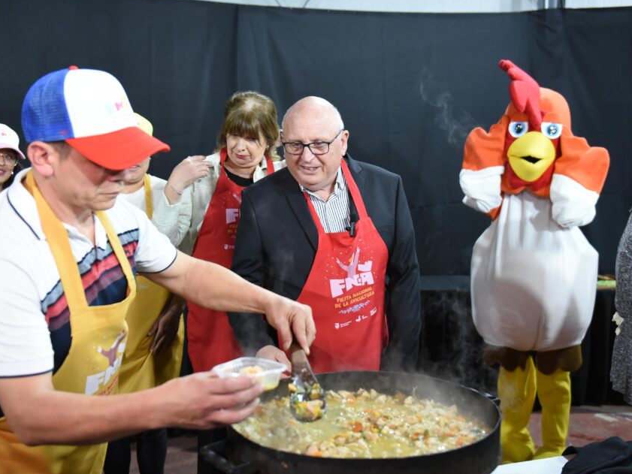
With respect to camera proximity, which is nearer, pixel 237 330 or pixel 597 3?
pixel 237 330

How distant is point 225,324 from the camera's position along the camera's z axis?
3235mm

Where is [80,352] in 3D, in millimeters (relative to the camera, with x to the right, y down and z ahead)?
(-585, 287, 1704)

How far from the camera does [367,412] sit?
2.30 metres

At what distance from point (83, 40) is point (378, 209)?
9.08ft

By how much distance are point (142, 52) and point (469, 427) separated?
3.65 meters

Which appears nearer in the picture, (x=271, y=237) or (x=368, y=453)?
(x=368, y=453)

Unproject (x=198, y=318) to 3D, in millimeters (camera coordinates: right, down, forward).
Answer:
(-569, 398, 3344)

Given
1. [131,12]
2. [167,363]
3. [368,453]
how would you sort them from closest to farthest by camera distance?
1. [368,453]
2. [167,363]
3. [131,12]

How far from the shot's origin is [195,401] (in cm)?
148

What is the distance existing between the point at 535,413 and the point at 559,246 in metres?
2.13

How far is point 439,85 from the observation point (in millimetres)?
5637

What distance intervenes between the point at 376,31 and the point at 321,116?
2.98 m

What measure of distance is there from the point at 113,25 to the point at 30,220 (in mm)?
3444

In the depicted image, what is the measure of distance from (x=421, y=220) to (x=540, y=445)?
2.01 meters

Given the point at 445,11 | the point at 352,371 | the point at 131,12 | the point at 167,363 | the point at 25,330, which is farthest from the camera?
the point at 445,11

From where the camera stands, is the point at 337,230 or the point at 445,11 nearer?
the point at 337,230

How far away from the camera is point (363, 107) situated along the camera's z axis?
548 centimetres

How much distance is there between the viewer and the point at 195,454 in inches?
175

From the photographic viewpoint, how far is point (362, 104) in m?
5.48

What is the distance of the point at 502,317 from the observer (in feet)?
11.5

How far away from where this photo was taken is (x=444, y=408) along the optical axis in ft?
7.75

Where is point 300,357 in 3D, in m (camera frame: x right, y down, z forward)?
(-0.05, 0.39, 2.20)
